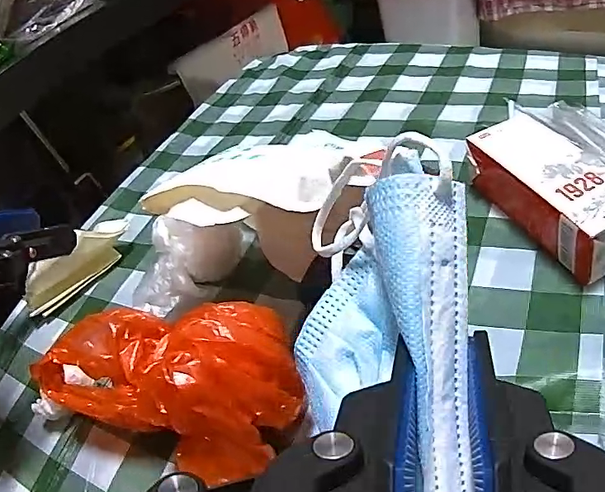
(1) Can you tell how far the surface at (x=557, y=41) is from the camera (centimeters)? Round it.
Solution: 104 cm
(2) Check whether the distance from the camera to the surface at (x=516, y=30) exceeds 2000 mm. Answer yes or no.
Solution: No
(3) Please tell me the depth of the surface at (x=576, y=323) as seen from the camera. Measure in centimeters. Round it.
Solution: 22 cm
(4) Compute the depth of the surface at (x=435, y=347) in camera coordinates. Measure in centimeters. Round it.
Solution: 10 cm
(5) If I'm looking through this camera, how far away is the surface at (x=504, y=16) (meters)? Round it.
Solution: 0.96 m
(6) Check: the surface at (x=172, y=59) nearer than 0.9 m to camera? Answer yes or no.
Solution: Yes
